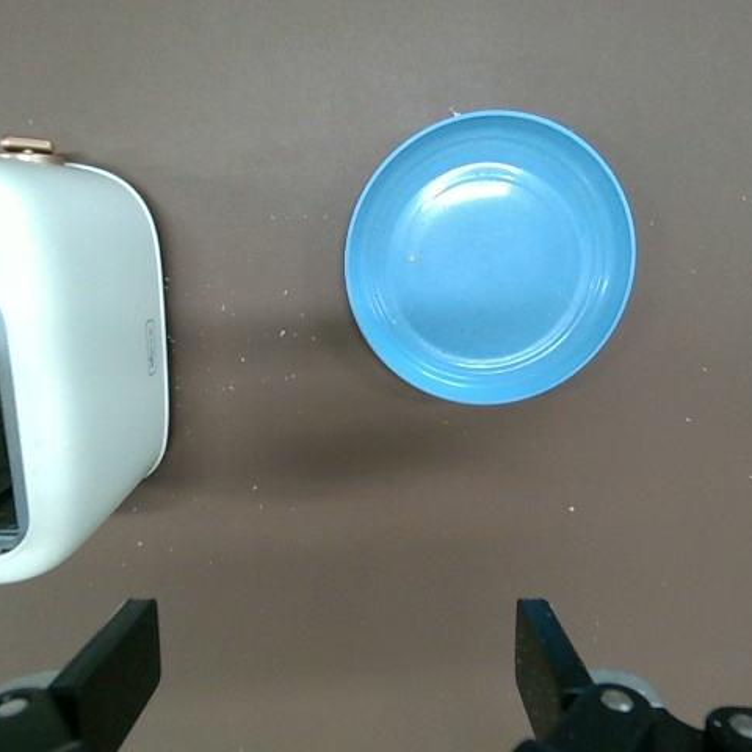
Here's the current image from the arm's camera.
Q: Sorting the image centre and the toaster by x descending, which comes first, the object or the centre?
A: the centre
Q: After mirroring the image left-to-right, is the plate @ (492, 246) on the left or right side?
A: left
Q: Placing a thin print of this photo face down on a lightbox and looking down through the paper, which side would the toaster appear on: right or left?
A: right
